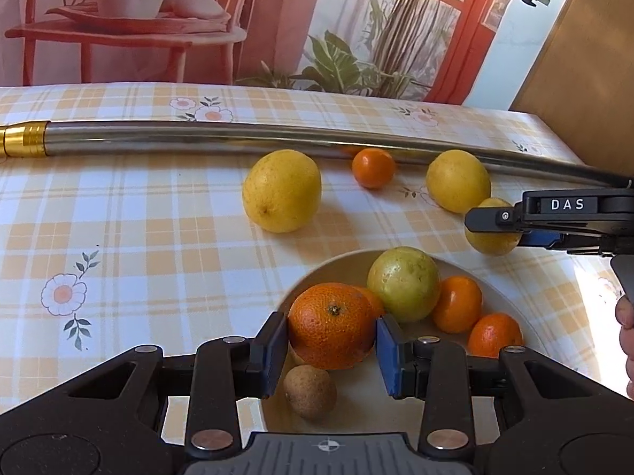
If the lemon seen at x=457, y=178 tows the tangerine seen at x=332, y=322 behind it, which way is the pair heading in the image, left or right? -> Right
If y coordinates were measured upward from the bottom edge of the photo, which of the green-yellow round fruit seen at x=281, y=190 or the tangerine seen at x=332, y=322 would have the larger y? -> The green-yellow round fruit
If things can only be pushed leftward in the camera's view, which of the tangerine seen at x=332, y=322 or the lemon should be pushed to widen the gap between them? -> The tangerine
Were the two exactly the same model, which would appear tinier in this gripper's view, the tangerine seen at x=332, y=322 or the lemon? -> The lemon
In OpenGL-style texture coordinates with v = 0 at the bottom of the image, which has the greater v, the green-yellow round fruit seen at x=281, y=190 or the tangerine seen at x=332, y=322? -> The green-yellow round fruit
